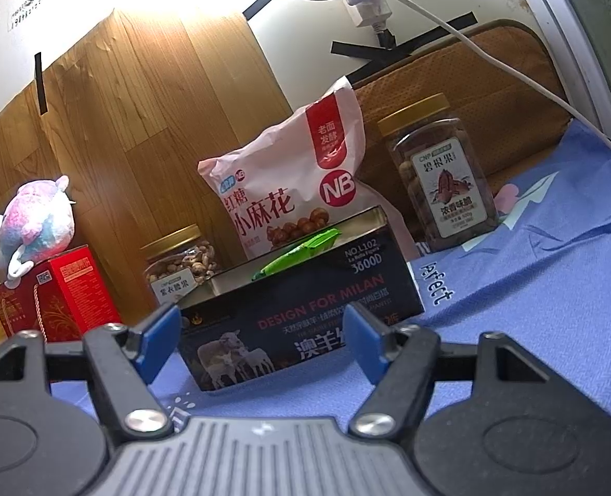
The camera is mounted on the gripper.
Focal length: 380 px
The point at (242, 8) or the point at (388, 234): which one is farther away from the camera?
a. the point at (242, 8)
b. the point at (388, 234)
a
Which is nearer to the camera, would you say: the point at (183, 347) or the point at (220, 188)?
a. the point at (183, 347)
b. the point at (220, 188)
a
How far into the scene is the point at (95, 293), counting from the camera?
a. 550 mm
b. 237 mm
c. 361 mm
a
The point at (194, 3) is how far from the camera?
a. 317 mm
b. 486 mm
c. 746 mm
b
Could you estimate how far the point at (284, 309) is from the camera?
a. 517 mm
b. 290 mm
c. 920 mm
b
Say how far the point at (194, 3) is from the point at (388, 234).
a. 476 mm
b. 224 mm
a
